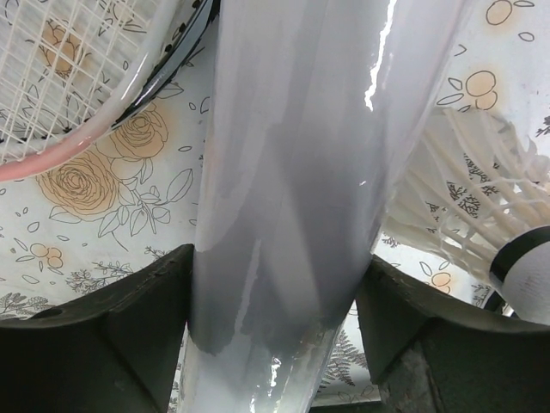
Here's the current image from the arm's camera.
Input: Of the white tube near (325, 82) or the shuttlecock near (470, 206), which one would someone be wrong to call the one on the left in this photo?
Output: the shuttlecock
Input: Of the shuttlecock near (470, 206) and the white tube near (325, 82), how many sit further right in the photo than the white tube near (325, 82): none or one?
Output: one
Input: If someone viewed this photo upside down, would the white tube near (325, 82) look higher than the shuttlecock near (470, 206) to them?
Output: no
